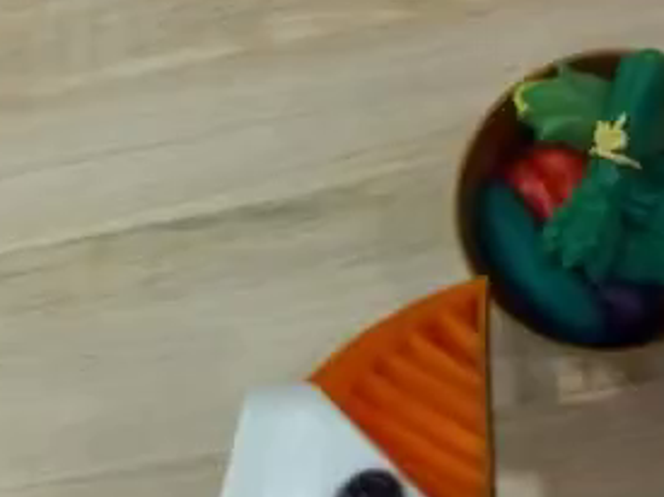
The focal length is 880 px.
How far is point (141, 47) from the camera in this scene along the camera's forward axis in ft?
1.811

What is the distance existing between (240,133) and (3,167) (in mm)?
147

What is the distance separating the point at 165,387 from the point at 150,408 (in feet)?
0.048

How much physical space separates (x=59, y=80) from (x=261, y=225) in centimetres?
15.8

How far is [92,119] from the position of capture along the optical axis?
551 mm

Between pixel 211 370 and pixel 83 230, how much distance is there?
0.377 ft

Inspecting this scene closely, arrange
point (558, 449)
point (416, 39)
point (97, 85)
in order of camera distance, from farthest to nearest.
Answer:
point (97, 85)
point (416, 39)
point (558, 449)

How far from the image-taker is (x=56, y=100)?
0.560m

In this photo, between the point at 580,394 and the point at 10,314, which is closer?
the point at 580,394

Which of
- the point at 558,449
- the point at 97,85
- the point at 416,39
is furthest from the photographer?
the point at 97,85

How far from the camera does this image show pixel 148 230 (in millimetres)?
528

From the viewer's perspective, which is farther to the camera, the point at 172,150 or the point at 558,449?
the point at 172,150

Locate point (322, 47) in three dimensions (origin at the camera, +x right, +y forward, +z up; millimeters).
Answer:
(-4, 521, 115)

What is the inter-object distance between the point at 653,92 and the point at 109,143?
0.318 m

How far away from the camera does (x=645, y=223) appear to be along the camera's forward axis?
0.389 metres

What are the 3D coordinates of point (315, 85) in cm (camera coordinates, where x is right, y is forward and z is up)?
(-0.8, 51.8, 9.3)

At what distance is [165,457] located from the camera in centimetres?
49.9

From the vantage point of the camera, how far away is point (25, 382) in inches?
20.86

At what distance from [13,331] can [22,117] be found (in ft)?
0.423

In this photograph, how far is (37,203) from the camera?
1.805 ft

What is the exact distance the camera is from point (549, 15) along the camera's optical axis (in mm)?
487

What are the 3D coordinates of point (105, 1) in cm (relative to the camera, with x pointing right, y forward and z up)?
(-13.3, 56.5, 14.7)

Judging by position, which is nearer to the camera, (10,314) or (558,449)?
(558,449)
